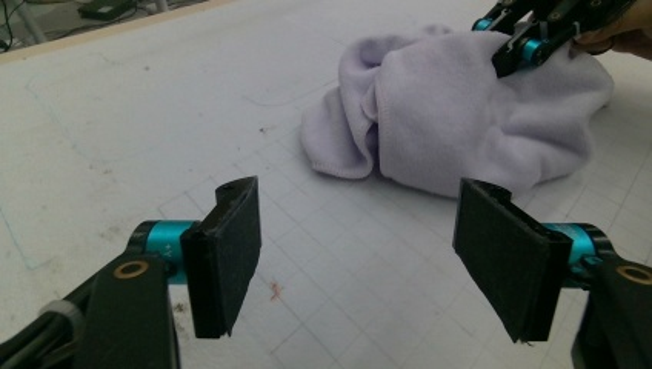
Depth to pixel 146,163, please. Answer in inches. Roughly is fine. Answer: Looks like 9 in.
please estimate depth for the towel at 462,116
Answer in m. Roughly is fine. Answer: 0.20 m.
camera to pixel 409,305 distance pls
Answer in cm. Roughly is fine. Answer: Its depth is about 18 cm.
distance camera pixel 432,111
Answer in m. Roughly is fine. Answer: I'd estimate 0.20 m.
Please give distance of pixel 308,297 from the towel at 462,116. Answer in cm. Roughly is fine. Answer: ~14 cm
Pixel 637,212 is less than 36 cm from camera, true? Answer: yes
